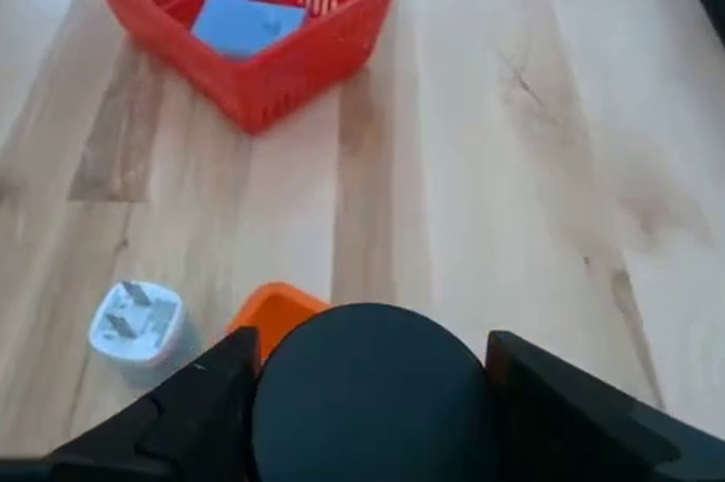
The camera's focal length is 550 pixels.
**Question:** What advance is still needed to bring the fingertips level with the blue block at <246, 25> in cm? Answer in JSON.
**Answer:** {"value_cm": 21.2}

**Question:** If the jaws kept going straight ahead, would they pass within 4 centimetres of the blue block at <246, 25>? Answer in JSON.
**Answer:** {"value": false}

